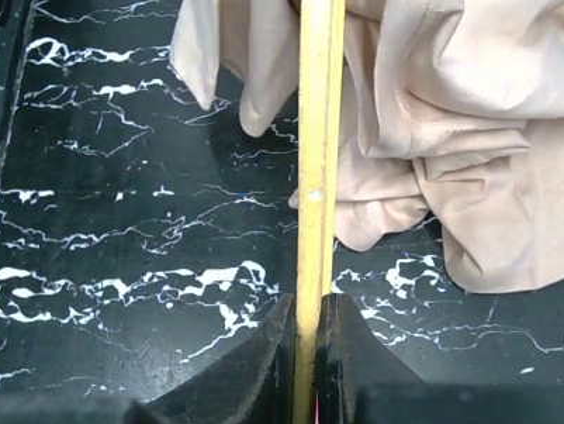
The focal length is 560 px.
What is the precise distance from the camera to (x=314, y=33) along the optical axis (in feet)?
0.388

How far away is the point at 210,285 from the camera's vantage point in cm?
42.5

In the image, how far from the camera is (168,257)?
435mm

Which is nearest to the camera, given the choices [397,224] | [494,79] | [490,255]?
[494,79]

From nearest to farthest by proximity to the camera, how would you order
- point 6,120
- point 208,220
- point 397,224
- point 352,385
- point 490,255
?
1. point 352,385
2. point 490,255
3. point 397,224
4. point 208,220
5. point 6,120

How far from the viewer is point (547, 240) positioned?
40.2 centimetres

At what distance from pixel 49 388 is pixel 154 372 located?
0.074 metres

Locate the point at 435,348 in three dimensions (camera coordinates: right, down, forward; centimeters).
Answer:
(11.3, 10.1, 39.5)

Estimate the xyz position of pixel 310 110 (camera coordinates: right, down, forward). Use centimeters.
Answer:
(0.6, -2.1, 11.9)

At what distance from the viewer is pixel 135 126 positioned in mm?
477

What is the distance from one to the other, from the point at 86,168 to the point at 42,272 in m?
0.089

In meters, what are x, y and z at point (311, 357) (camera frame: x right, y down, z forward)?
(0.006, 0.031, 0.118)

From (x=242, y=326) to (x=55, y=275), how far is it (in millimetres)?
148

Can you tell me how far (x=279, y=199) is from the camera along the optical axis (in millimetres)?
445

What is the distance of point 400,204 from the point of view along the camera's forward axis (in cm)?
41.5

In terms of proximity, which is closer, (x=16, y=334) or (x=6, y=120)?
(x=16, y=334)

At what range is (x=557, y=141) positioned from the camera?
418mm

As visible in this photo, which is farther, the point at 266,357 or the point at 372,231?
the point at 372,231

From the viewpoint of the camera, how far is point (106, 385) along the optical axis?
0.405 metres

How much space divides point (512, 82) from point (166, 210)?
0.273 metres

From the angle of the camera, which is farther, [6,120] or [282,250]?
[6,120]

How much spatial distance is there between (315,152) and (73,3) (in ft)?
1.575

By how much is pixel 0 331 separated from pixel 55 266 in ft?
0.195
